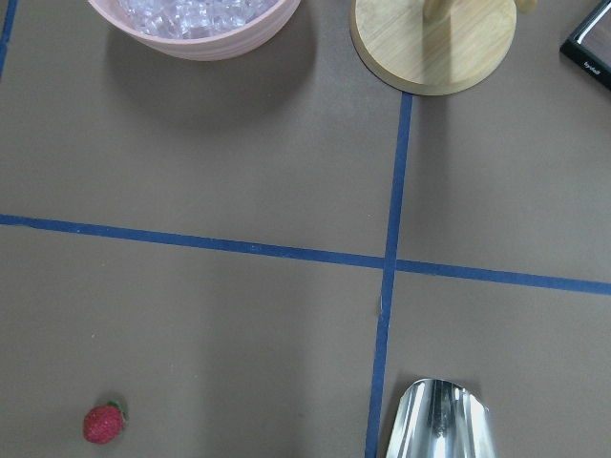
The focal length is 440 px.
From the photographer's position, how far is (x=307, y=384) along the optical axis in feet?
1.249

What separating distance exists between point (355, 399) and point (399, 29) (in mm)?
330

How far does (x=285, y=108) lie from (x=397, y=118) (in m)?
0.103

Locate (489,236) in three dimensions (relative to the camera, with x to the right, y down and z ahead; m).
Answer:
(0.159, 0.008, 0.385)

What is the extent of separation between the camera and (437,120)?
0.399 metres

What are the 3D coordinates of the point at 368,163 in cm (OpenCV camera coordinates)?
(5.5, -5.8, 39.9)

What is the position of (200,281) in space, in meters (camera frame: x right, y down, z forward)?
(-0.095, 0.049, 0.396)

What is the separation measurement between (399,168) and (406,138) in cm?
2.8

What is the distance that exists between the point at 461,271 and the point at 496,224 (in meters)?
0.052

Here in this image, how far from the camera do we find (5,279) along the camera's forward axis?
0.408 m

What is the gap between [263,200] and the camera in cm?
40.1

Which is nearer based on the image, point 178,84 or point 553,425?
point 553,425

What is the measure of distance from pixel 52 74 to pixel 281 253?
0.284 m

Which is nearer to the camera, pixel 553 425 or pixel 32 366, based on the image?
pixel 553 425

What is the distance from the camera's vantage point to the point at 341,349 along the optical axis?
0.382m

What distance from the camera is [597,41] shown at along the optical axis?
0.385 m

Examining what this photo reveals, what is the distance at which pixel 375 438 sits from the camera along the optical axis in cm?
37.3

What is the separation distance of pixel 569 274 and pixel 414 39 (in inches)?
9.69

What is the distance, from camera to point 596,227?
0.380 m

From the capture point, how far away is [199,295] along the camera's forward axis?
39.5cm
